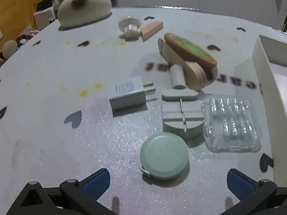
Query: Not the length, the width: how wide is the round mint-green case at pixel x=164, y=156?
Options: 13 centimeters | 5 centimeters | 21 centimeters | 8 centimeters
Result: 5 centimeters
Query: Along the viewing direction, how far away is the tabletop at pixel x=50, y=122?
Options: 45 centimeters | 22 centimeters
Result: 22 centimeters
